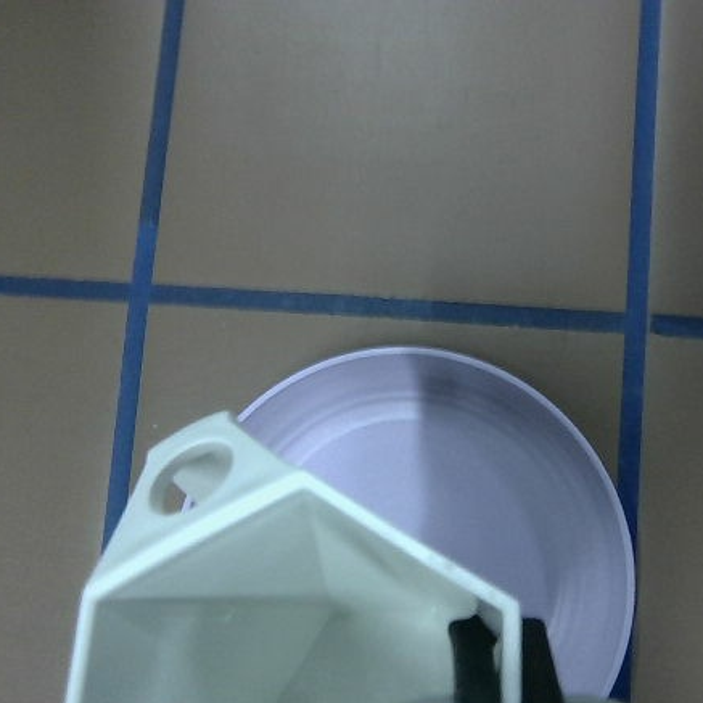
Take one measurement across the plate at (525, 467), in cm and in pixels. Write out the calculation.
True size ≈ 16.6 cm
Edges: (328, 359), (632, 607)
Apparent size = √((632 − 328)² + (607 − 359)²) = 392 px
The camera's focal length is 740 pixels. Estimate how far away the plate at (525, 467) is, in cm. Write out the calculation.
Distance from the camera = focal length × true size / apparent size = 740 × 16.6 / 392 = 31.3 cm
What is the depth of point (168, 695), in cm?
15.8
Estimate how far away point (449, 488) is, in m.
0.338
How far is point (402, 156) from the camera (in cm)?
35.9
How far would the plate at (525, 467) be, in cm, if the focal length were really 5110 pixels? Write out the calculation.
Distance from the camera = focal length × true size / apparent size = 5110 × 16.6 / 392 = 216.4 cm
